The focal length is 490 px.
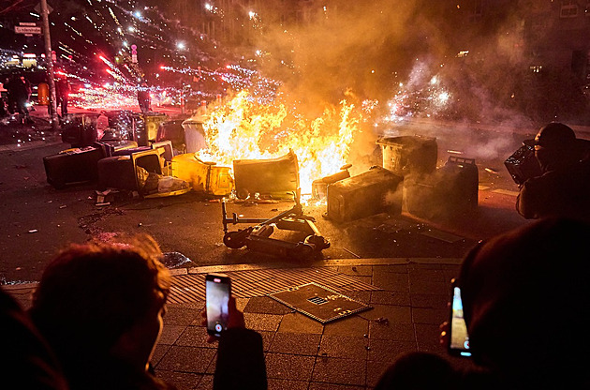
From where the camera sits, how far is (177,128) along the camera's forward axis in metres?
16.4

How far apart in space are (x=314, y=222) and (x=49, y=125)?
1955 centimetres

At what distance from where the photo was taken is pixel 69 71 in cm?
4800

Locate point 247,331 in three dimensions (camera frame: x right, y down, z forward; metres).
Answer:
(-0.20, 0.58, 2.10)

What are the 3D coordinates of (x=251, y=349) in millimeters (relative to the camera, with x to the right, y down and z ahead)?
(-179, 635, 2037)

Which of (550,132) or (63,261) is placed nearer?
(63,261)

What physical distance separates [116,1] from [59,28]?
6.98 meters

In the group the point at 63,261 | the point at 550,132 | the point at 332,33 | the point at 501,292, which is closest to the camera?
the point at 501,292

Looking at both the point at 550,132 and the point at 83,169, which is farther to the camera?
the point at 83,169

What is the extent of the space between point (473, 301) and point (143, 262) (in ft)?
3.24

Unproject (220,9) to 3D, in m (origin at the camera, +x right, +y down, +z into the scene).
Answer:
(-5.26, -13.08, 34.97)

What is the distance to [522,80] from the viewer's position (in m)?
28.6

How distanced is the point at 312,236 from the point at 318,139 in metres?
5.72

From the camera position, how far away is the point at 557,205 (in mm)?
4488

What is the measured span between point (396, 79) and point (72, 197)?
1360 cm

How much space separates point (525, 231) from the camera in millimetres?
1301

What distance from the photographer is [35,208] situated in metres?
10.7

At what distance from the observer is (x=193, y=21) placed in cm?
4725

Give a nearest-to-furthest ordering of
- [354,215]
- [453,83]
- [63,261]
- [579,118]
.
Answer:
[63,261] < [354,215] < [579,118] < [453,83]

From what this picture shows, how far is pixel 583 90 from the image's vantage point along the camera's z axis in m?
27.7

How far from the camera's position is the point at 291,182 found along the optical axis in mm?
10711

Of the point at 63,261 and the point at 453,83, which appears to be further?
the point at 453,83

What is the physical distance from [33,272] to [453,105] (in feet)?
98.6
